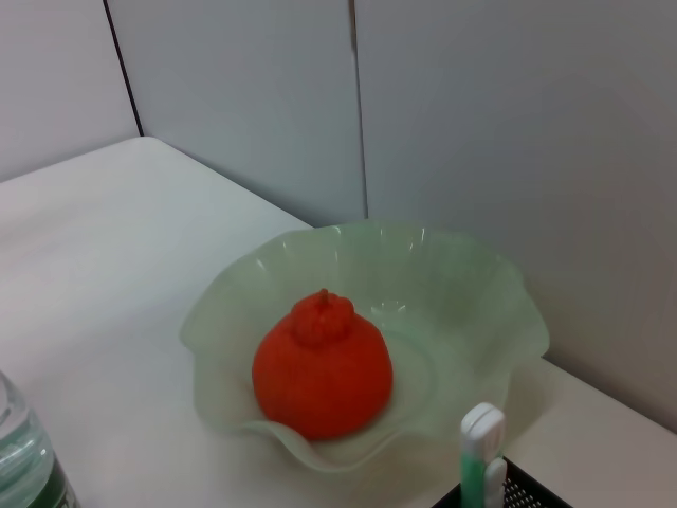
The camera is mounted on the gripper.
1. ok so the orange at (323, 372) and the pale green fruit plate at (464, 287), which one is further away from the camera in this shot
pale green fruit plate
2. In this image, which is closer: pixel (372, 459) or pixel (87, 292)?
pixel (372, 459)
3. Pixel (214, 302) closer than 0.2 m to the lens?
no
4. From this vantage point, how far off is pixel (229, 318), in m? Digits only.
0.422
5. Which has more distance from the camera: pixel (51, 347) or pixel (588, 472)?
pixel (51, 347)
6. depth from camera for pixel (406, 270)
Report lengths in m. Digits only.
0.469
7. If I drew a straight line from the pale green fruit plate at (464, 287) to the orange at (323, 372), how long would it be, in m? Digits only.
0.132
